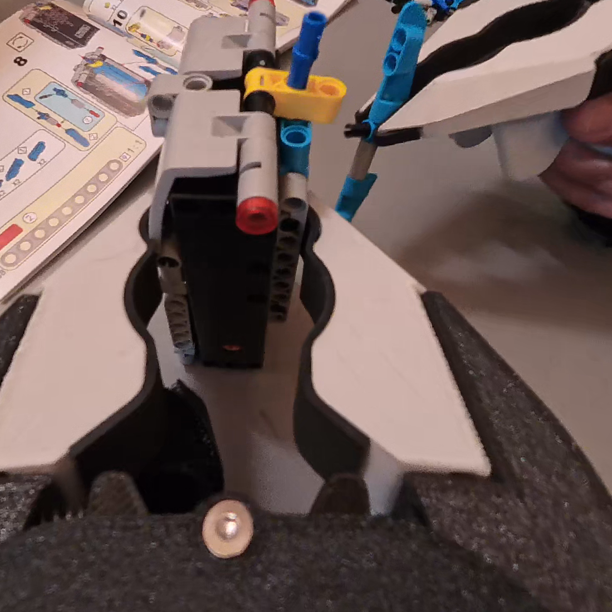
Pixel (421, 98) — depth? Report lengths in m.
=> around 0.152 meters
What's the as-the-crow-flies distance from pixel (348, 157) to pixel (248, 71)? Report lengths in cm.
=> around 16.8 centimeters
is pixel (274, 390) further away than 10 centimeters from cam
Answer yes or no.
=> yes
